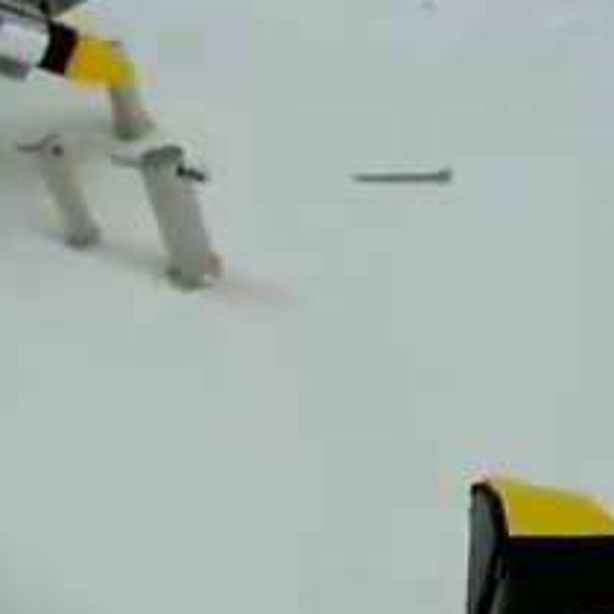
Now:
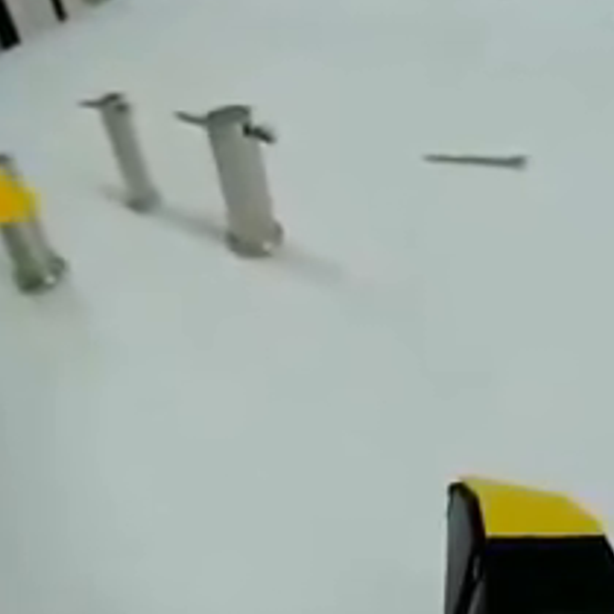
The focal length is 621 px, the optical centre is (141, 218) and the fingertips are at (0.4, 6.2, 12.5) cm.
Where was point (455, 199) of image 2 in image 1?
[392, 217]
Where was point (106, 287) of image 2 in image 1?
[52, 324]
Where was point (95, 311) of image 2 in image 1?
[42, 347]
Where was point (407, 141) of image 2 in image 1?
[339, 161]
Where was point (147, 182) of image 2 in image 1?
[85, 221]
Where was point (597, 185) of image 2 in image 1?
[531, 193]
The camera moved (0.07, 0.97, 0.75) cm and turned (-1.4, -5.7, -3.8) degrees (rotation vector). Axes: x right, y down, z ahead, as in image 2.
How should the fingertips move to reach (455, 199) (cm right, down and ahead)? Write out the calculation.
Match in image 1: (392, 217)
Lens distortion: too large to triangulate
Depth by eye ≈ 26.0 cm
Right of the camera ≈ 14.4 cm
Down from the camera ≈ -0.9 cm
From the fingertips = (right, down, depth) − fingertips = (14.4, -0.9, 26.0) − (0.4, 6.2, 12.5) = (14.0, -7.1, 13.5) cm
Between the fingers? no
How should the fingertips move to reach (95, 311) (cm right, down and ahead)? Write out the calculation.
Match in image 1: (42, 347)
Lens distortion: too large to triangulate
Depth by eye ≈ 27.2 cm
Right of the camera = (x − centre x) × depth ÷ focal length = (95 − 141) × 27.2 ÷ 621 = -2.0 cm
Down from the camera = (y − centre y) × depth ÷ focal length = (311 − 218) × 27.2 ÷ 621 = 4.1 cm
From the fingertips = (right, down, depth) − fingertips = (-2.0, 4.1, 27.2) − (0.4, 6.2, 12.5) = (-2.4, -2.1, 14.7) cm
Between the fingers? no
